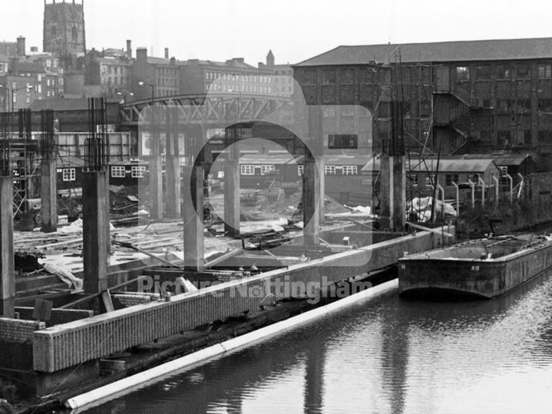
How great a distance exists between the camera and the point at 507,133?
6794cm

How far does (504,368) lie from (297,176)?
43969 mm

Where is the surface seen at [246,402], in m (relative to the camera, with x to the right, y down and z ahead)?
(-0.62, 4.11, 19.09)

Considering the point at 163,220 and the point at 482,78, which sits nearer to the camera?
the point at 163,220

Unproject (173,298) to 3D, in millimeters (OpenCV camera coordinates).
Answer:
(-2429, 2173, 21480)

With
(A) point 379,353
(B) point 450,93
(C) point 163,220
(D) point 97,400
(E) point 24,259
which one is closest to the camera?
(D) point 97,400

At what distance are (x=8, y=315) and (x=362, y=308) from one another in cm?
1307

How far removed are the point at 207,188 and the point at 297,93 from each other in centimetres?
1721

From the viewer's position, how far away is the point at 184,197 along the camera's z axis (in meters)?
27.8

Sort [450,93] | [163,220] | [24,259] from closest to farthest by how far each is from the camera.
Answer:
[24,259], [163,220], [450,93]

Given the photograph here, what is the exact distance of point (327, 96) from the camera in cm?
7071

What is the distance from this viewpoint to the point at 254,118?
142 feet

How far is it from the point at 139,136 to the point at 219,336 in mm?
41410

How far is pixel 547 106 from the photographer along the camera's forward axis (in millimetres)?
67475

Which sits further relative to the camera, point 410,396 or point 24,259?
point 24,259

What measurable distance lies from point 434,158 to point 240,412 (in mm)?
46342

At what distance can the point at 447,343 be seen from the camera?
969 inches

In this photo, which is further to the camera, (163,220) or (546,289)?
(163,220)

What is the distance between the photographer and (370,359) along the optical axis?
22652mm

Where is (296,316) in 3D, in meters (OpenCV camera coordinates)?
(0.60, 3.22, 26.82)

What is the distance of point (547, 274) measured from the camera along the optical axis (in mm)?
37197

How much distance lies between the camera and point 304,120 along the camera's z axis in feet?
223

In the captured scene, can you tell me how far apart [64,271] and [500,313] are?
13.8 meters
